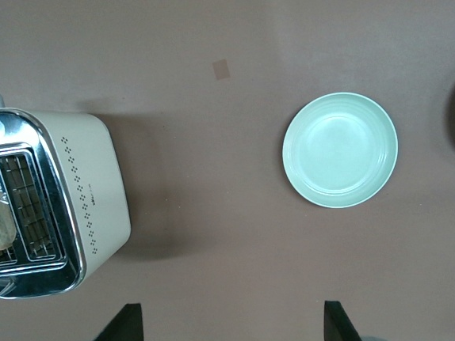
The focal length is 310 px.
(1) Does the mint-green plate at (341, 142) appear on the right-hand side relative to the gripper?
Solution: yep
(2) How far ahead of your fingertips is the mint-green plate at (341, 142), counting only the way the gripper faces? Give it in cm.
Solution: Around 38.9 cm to go.
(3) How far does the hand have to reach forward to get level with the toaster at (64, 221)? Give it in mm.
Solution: Looks like 231 mm.
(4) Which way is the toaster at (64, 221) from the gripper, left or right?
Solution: Left for the toaster at (64, 221).
